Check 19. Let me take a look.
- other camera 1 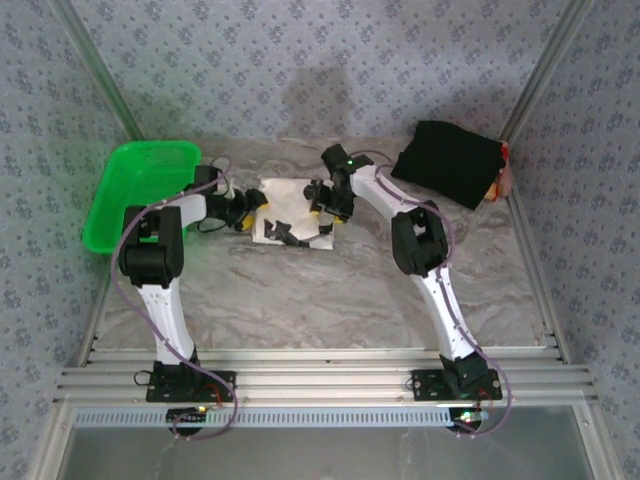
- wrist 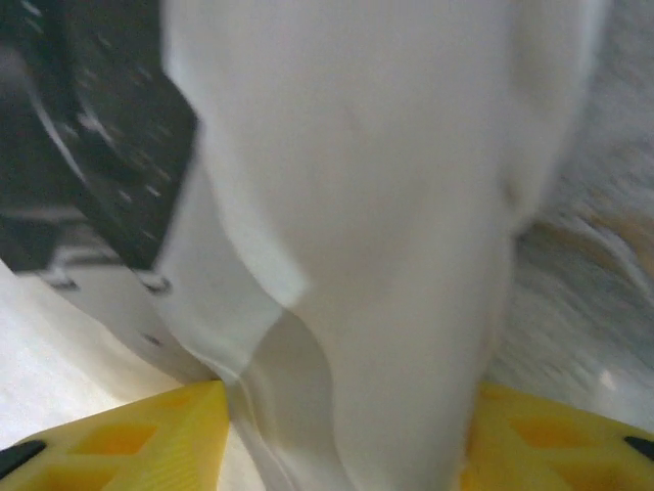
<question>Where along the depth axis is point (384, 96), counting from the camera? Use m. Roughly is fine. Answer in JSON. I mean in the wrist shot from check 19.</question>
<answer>{"answer_m": 0.07}</answer>
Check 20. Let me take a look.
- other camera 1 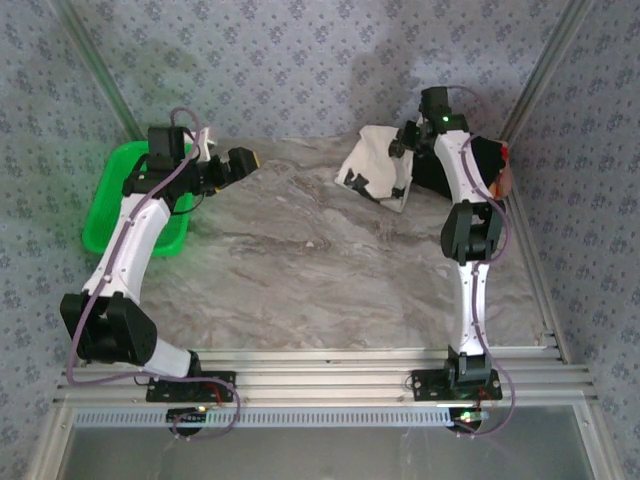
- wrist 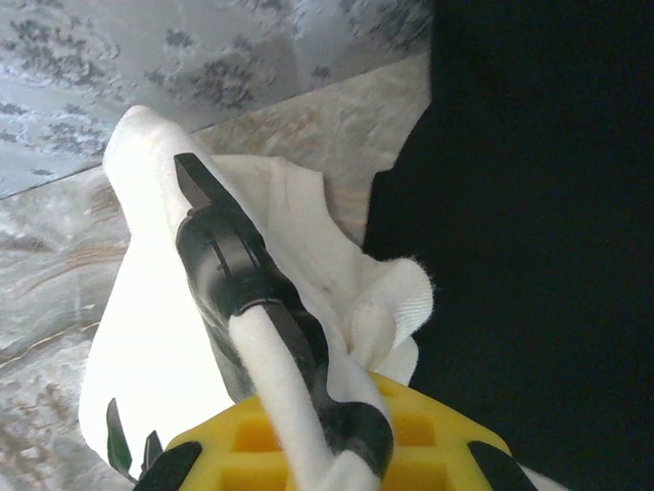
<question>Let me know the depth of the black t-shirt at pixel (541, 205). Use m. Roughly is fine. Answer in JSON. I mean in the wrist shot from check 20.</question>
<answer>{"answer_m": 0.17}</answer>
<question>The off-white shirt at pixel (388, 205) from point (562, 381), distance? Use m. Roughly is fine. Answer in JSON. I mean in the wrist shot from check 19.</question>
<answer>{"answer_m": 0.05}</answer>
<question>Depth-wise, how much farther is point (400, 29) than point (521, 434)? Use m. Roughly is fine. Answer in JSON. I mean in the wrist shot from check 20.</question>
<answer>{"answer_m": 0.05}</answer>
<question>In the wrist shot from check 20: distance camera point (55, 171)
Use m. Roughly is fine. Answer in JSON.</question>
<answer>{"answer_m": 0.31}</answer>
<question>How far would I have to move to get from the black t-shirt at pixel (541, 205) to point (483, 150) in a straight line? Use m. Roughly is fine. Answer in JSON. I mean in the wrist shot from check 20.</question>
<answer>{"answer_m": 0.03}</answer>
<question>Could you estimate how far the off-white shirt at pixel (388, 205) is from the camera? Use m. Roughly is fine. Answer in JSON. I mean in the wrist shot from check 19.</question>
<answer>{"answer_m": 0.07}</answer>
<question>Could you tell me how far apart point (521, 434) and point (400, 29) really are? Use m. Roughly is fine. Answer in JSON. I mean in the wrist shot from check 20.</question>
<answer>{"answer_m": 0.22}</answer>
